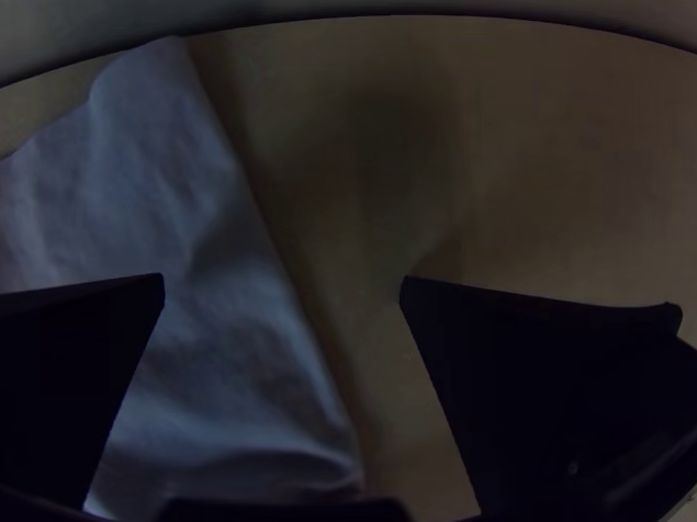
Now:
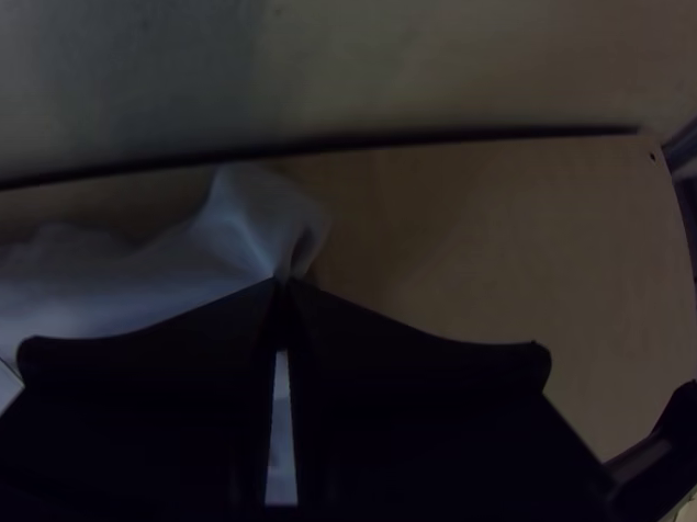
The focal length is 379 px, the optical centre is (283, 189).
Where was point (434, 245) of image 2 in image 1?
[556, 137]
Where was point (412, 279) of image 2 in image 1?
[536, 179]
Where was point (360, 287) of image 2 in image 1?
[475, 188]
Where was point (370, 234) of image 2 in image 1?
[482, 114]
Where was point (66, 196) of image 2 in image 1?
[50, 83]
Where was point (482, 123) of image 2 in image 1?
[583, 5]
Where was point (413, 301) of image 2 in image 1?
[539, 210]
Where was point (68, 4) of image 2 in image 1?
out of view
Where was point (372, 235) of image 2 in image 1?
[484, 116]
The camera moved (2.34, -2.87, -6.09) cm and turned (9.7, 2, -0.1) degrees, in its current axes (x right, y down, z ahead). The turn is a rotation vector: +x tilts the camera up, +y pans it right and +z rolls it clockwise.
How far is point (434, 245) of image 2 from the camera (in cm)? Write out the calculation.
Match in image 1: (556, 137)
Lens distortion: too large to triangulate
Depth by eye ≈ 18.4 cm
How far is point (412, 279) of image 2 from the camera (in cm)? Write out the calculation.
Match in image 1: (536, 179)
Lens distortion: too large to triangulate
Depth by eye ≈ 17.8 cm
